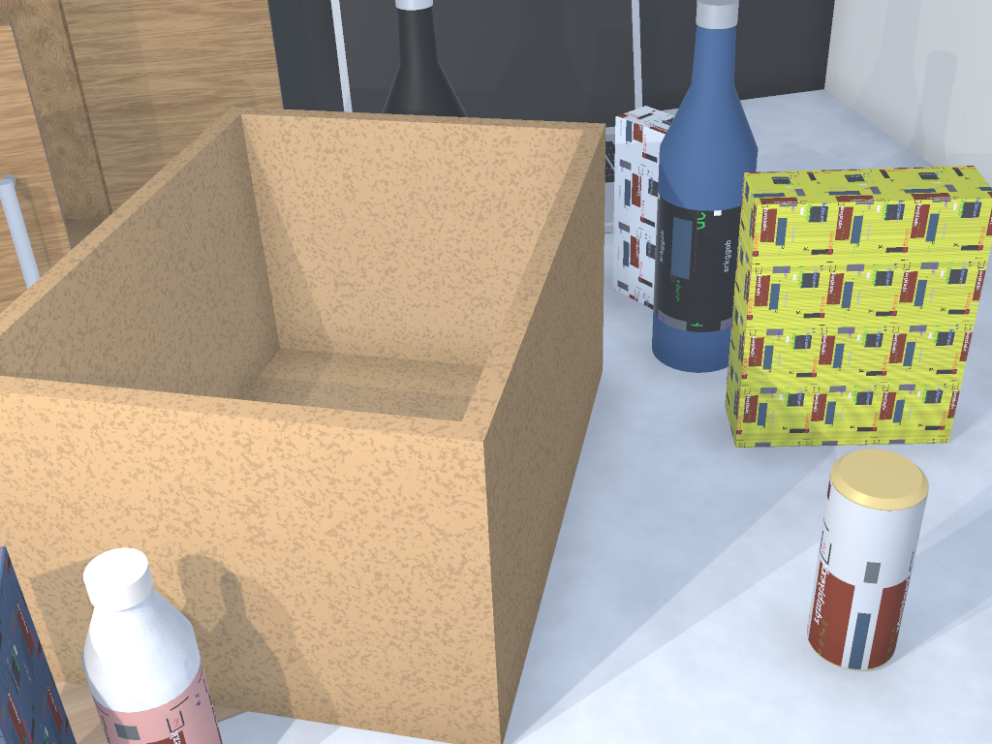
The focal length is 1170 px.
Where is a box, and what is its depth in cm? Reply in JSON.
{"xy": [854, 304], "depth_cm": 82.5}
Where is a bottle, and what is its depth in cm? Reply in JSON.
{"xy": [142, 659], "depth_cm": 56.2}
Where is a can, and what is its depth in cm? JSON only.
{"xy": [865, 557], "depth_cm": 65.4}
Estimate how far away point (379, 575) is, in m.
0.609
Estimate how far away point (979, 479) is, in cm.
85.4
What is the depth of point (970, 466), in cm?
86.6
